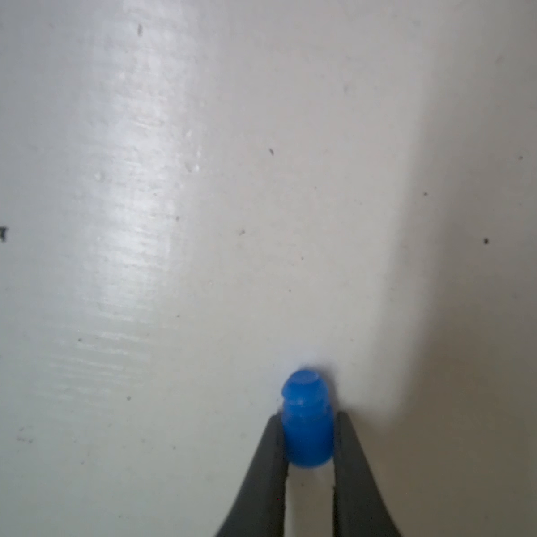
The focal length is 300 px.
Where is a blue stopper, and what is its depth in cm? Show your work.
Pixel: (308, 411)
Edge pixels: (281, 418), (333, 418)
Size in the image = 333 − 281 = 52 px
True size ≈ 1.5 cm
Depth = focal length × true size / size in the image = 300 × 1.5 / 52 = 8.7 cm
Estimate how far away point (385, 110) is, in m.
0.08
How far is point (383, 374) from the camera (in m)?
0.10
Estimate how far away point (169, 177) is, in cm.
8.4
